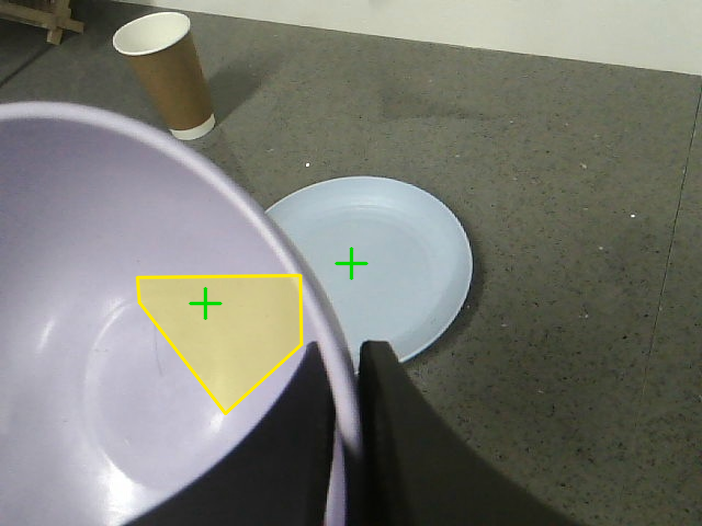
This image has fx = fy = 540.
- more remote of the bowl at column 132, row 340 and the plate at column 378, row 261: plate
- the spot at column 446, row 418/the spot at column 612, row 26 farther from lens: spot at column 612, row 26
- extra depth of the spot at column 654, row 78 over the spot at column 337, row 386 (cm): 53
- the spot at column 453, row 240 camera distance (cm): 48
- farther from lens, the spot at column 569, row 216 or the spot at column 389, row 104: spot at column 389, row 104
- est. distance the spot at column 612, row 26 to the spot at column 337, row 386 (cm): 67
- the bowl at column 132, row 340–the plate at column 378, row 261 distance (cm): 35
